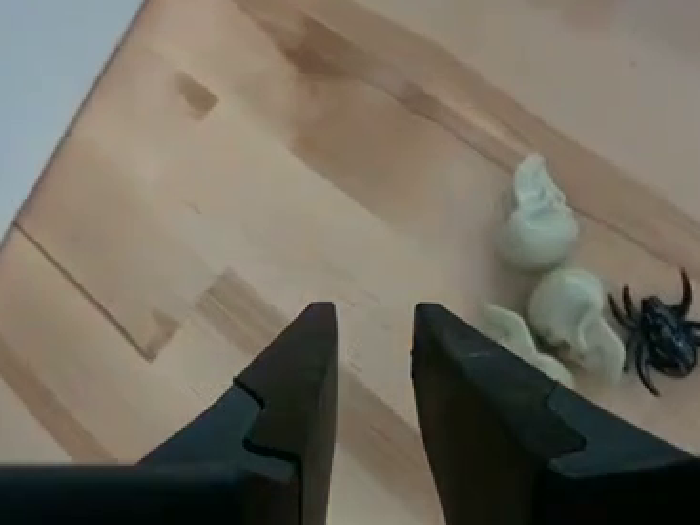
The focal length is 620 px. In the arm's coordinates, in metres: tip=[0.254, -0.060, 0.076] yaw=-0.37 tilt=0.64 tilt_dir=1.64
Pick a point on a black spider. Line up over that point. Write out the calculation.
Black spider: pixel (666, 336)
Going straight down, the gripper lands at: (448, 355)
Error right in the image ~ 0.061 m
Error up in the image ~ 0.004 m
Image right, in the arm's axes = (cos(yaw), sin(yaw)) = (cos(-0.37), sin(-0.37)) = (0.932, -0.362)
Image up, in the arm's axes = (-sin(yaw), cos(yaw)) = (0.362, 0.932)
Move = error right * image right + error up * image up = 0.061 * (0.932, -0.362) + 0.004 * (0.362, 0.932) = (0.058, -0.018) m
New position = tip + move = (0.254, -0.060) + (0.058, -0.018) = (0.312, -0.078) m
Distance to move = sqrt(0.058**2 + (-0.018)**2) = 0.061 m
Lined up to begin with (within 0.02 m)? 0.061 >= 0.02, so no
